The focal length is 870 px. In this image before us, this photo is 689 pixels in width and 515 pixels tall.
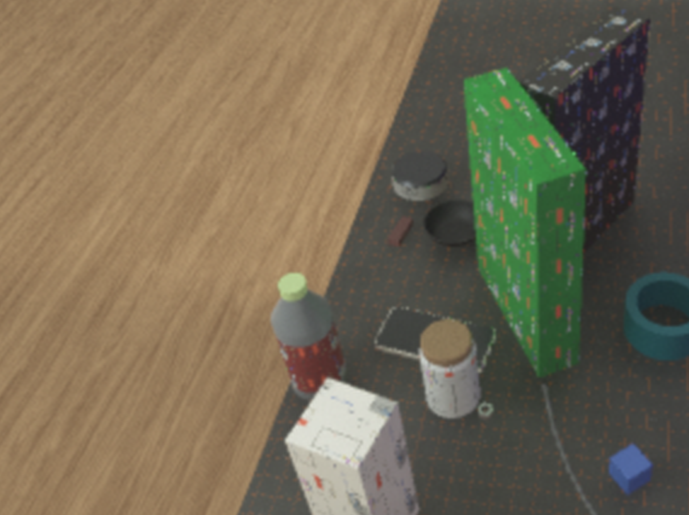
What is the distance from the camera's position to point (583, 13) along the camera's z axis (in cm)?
160.3

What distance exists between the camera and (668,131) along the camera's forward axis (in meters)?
1.322

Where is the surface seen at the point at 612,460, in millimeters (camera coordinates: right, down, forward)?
(287, 218, 916)

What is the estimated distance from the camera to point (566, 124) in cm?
97.5

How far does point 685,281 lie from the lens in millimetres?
1045

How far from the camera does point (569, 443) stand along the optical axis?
0.975m

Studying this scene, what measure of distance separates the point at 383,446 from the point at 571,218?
11.54 inches

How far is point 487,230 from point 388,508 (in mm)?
369

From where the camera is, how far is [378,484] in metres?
0.828

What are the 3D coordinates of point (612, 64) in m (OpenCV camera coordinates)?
(0.318, -0.230, 0.992)

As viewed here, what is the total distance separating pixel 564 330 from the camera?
0.993 m

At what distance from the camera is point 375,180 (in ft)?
4.430

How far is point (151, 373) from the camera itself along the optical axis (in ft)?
7.611

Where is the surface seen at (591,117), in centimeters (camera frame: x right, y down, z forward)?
(29.5, -16.8, 101.1)
